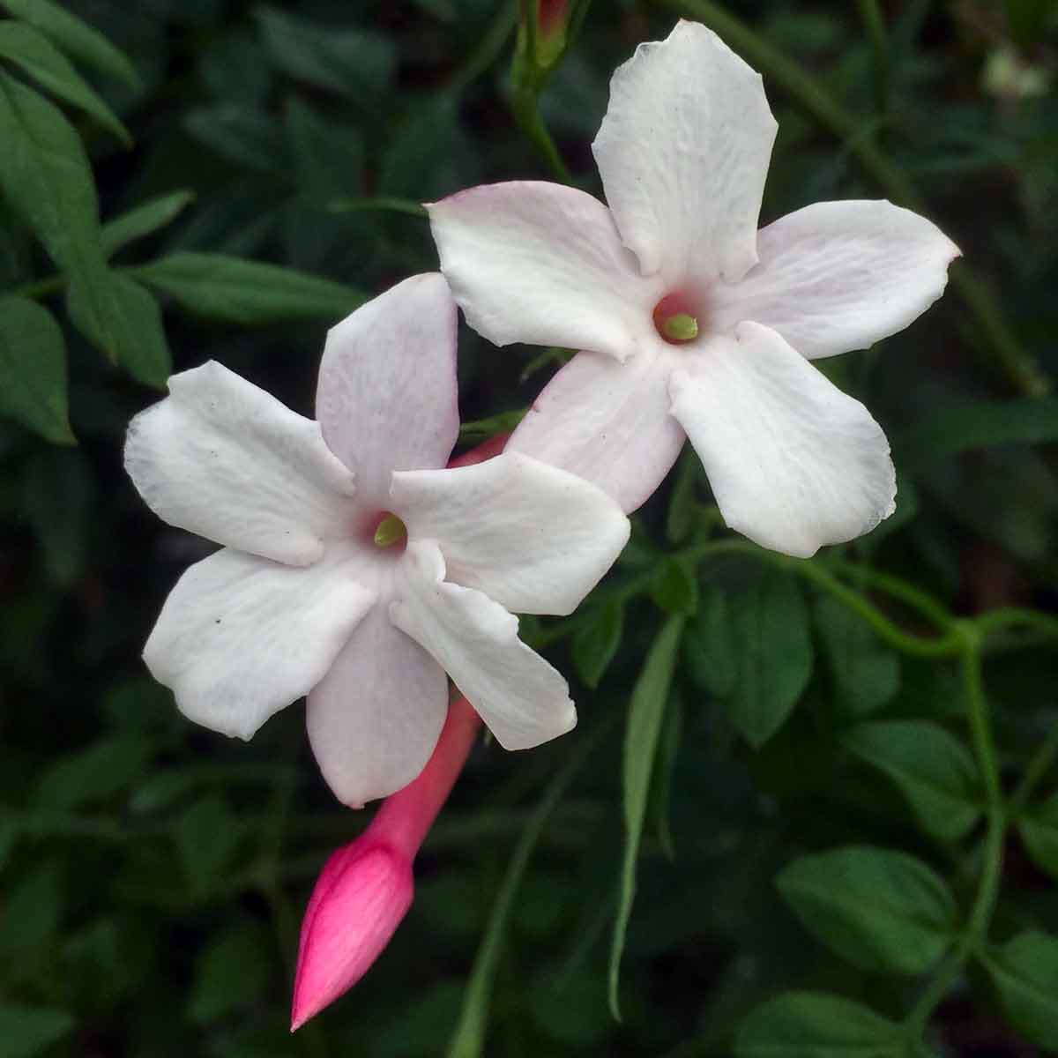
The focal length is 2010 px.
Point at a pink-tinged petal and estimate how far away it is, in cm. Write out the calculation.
Location: (686, 158)
Edges: (682, 21), (692, 279)
Apparent size = √((692 - 682)² + (279 - 21)²) = 258 px
True size ≈ 1.7 cm
Distance from the camera = focal length · true size / apparent size = 2010 · 1.7 / 258 = 13.2 cm
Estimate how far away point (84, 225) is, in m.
0.14
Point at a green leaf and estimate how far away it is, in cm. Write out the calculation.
Location: (641, 774)
Edges: (613, 1012), (670, 619)
Apparent size = √((670 - 613)² + (1012 - 619)²) = 397 px
True size ≈ 2.9 cm
Distance from the camera = focal length · true size / apparent size = 2010 · 2.9 / 397 = 14.7 cm
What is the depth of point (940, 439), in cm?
18.0
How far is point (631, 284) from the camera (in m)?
0.14
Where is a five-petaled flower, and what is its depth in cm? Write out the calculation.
Location: (695, 306)
Edges: (593, 145), (877, 522)
Apparent size = √((877 - 593)² + (522 - 145)²) = 472 px
True size ≈ 3.1 cm
Distance from the camera = focal length · true size / apparent size = 2010 · 3.1 / 472 = 13.2 cm
